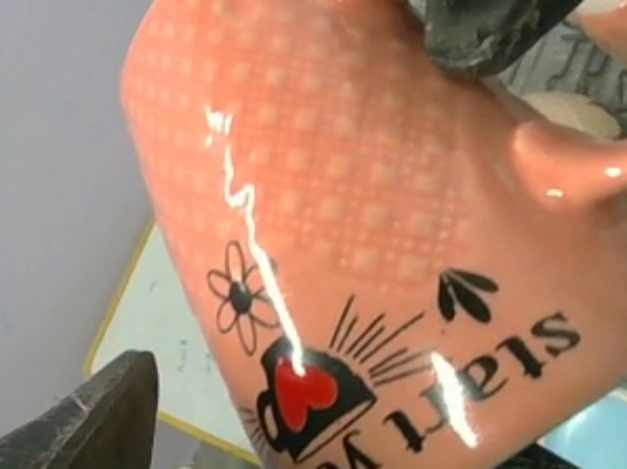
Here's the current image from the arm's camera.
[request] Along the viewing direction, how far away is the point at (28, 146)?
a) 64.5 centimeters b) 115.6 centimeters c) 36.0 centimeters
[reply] a)
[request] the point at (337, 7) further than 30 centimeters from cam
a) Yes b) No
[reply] b)
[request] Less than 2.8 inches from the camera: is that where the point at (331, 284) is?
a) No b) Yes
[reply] a)
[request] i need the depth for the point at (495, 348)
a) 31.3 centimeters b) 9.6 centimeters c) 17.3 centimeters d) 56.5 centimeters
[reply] b)
